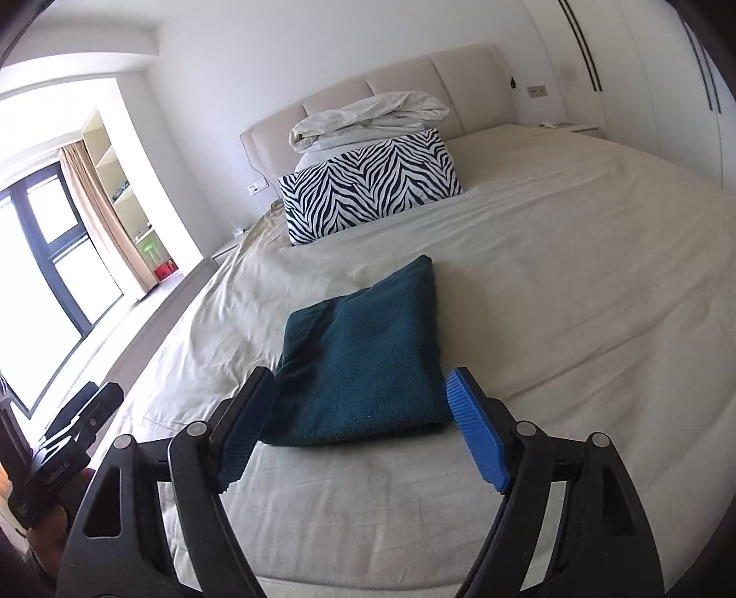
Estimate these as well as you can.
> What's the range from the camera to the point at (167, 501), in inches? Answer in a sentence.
Measured from the camera, the point at (167, 501) is 10.4 in away.
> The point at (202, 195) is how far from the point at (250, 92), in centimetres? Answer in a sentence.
A string stretched from the point at (250, 92) to the point at (202, 195) would measure 99.1 cm.
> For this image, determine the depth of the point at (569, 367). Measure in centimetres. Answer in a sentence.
Seen from the camera, the point at (569, 367) lies at a depth of 23.8 cm.
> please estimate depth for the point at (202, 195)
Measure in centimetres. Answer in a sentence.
From the viewpoint of this photo, the point at (202, 195) is 209.4 cm away.
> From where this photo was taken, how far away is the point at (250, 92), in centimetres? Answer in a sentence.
Looking through the camera, the point at (250, 92) is about 157.6 cm away.
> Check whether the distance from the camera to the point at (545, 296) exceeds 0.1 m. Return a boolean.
True
